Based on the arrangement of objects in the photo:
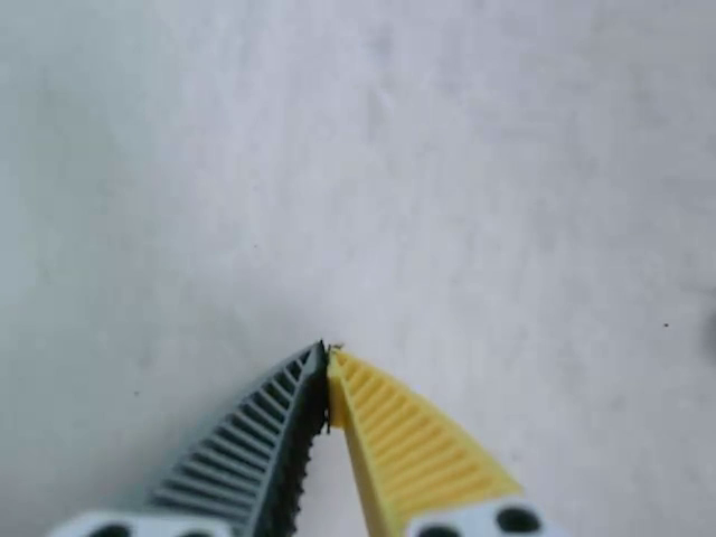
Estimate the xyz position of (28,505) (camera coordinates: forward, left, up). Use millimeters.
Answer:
(134, 89, -63)

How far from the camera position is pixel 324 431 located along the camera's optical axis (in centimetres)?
13.7

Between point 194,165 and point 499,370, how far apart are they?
0.354 ft

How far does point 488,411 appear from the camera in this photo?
0.455 feet

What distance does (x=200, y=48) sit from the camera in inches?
6.30

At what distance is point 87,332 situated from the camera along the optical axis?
143mm

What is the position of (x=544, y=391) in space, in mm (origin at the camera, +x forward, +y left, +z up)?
(140, -51, -33)

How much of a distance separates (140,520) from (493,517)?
0.051m

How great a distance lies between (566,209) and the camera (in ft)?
0.490

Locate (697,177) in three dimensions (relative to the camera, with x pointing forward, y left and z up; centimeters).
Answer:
(15.1, -10.0, 2.8)

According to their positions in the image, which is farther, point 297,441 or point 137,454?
point 137,454

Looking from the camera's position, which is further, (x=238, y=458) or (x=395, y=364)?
(x=395, y=364)

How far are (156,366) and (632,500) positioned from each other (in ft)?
0.439

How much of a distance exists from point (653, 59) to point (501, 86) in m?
0.049

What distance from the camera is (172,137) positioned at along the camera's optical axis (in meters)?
0.155

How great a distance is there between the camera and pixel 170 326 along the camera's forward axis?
0.143 metres

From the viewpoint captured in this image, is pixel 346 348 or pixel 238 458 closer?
pixel 238 458

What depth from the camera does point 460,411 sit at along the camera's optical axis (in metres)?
0.139

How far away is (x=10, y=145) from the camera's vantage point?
0.506 ft

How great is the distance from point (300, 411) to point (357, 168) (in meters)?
0.078
